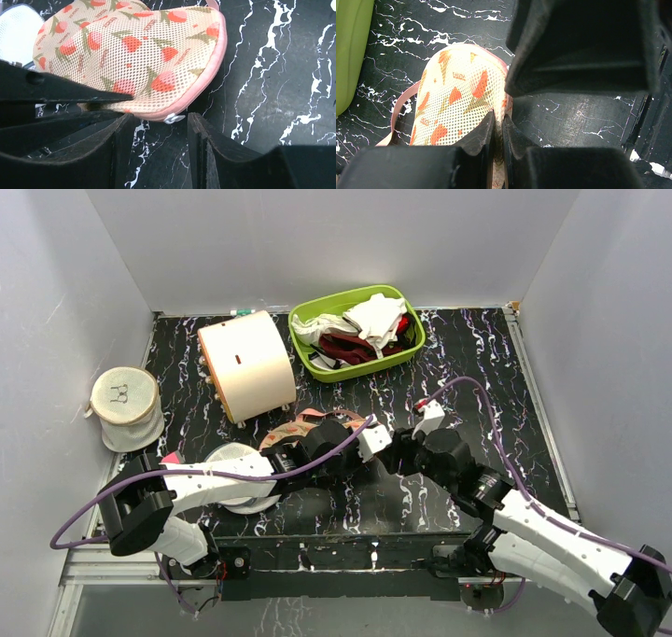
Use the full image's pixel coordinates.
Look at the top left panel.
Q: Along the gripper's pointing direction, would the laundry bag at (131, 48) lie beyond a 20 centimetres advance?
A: No
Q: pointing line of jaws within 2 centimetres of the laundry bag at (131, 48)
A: No
